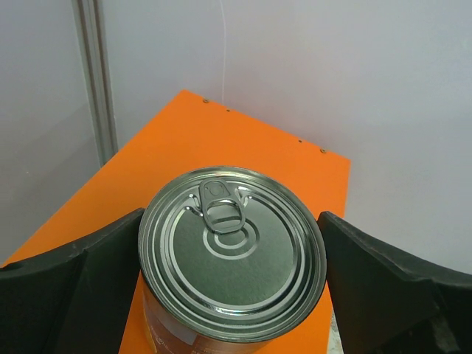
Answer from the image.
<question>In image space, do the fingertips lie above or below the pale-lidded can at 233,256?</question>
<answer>above</answer>
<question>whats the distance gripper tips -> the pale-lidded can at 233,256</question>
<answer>33 mm</answer>
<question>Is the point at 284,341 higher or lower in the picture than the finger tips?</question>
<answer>lower</answer>
